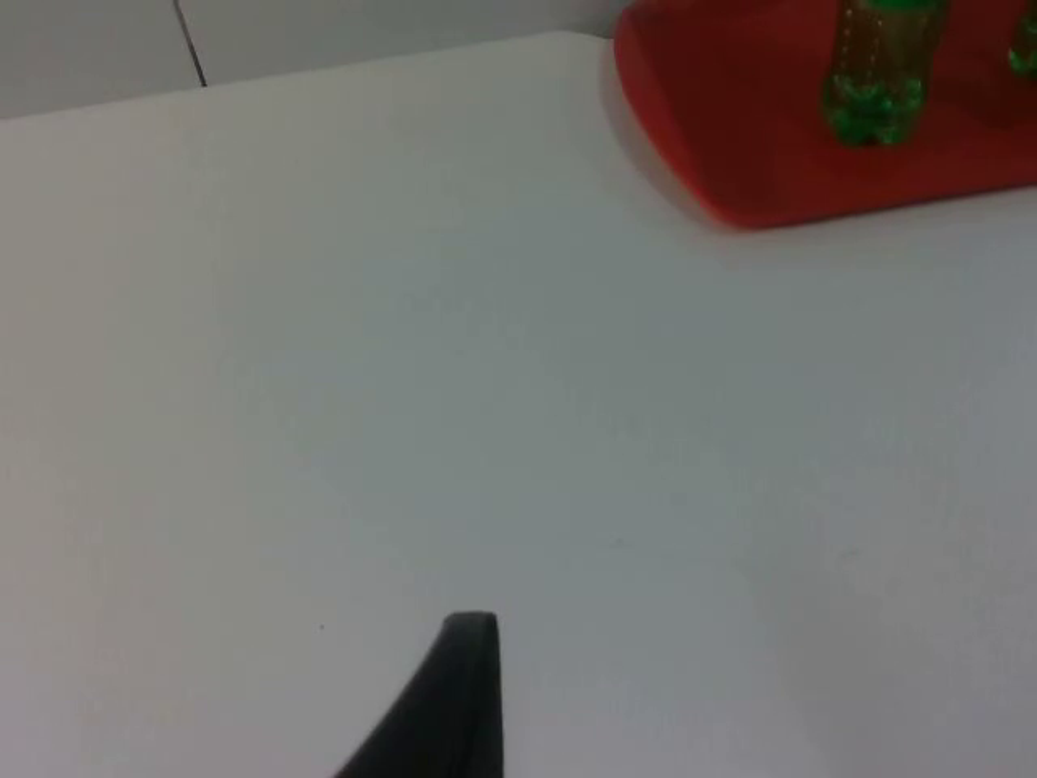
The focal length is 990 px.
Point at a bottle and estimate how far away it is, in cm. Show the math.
Location: (887, 39)
Opposite edges: (831, 59), (928, 78)
Apparent span = √((928 - 831)² + (78 - 59)²) = 99 px
True span ≈ 6.0 cm
Depth = focal length × true span / apparent span = 990 × 6.0 / 99 = 60.0 cm
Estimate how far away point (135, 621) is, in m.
0.45
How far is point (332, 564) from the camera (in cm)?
46.4
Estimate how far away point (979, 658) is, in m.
0.42
